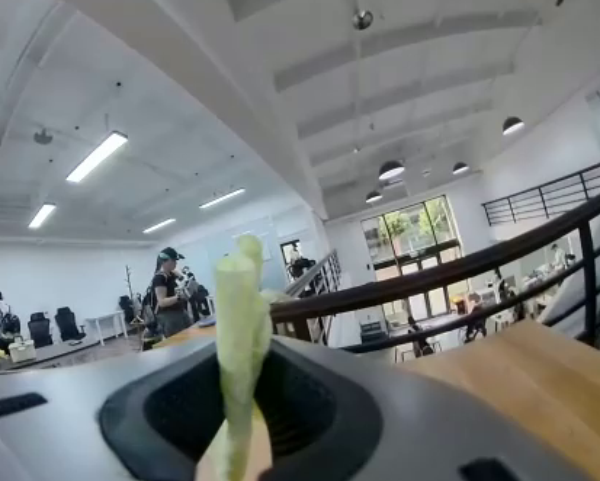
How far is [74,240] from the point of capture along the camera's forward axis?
3.362 metres

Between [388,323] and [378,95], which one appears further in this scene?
[388,323]

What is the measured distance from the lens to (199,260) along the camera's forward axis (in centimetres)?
527.7

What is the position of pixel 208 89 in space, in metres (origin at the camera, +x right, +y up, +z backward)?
(-0.454, 0.816, -0.948)

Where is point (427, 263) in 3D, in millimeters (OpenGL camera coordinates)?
(3610, -664, -6037)

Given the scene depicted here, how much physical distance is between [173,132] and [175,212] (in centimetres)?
296.5

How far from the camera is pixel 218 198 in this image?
4.286m

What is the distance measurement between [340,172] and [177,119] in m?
4.310

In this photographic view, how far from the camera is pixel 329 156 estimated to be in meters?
5.067

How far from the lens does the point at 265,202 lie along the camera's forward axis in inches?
212.79

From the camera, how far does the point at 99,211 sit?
156.17 inches

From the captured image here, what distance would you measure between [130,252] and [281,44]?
600.9 cm

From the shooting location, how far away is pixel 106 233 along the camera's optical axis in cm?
421.7

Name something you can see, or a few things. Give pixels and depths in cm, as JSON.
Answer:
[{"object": "cloth", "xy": [240, 301], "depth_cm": 6.9}]

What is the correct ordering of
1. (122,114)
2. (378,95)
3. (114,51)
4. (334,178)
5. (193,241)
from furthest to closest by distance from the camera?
(334,178) → (193,241) → (378,95) → (122,114) → (114,51)

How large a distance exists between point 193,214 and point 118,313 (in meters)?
3.408

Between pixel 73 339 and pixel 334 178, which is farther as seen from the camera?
pixel 334 178

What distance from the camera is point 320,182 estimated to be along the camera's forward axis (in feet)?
20.264
